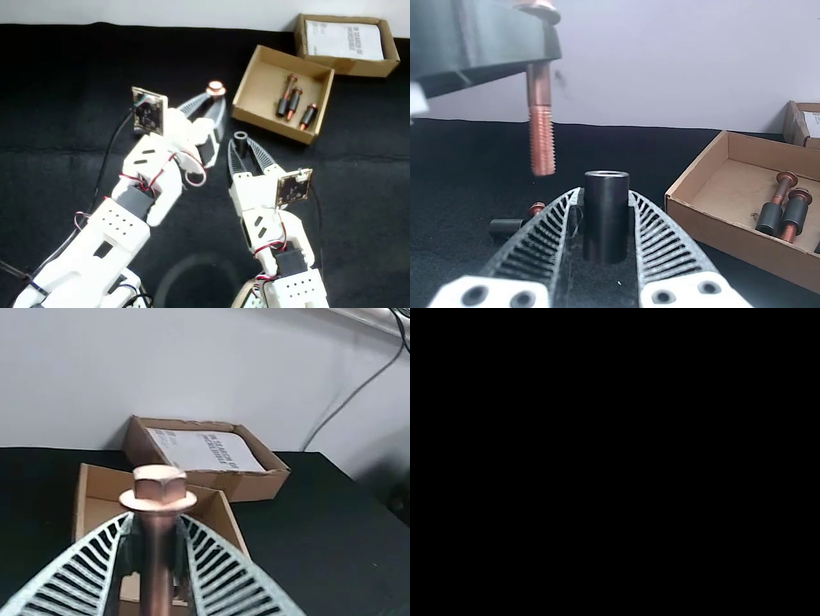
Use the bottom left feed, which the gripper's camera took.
Between the bolt at (158, 554) and the point at (232, 477), the one lying at greater depth is the point at (232, 477).
The point at (195, 418) has a depth from the camera of 55.6 cm.
Taking depth into account, the point at (232, 477) and the point at (358, 378) are 32.8 cm apart.
Comparing the point at (379, 525) and the point at (249, 457), the smaller distance from the camera belongs to the point at (249, 457).
